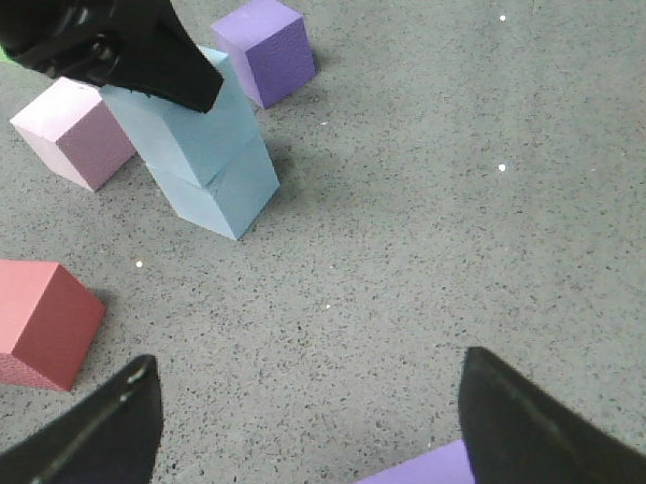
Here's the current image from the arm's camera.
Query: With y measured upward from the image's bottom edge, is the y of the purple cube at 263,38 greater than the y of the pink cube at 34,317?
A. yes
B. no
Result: A
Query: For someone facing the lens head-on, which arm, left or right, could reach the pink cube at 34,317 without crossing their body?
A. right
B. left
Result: A
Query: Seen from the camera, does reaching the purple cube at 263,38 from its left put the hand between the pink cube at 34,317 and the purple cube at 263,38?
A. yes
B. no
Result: A
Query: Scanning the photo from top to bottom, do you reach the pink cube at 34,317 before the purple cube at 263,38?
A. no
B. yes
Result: A
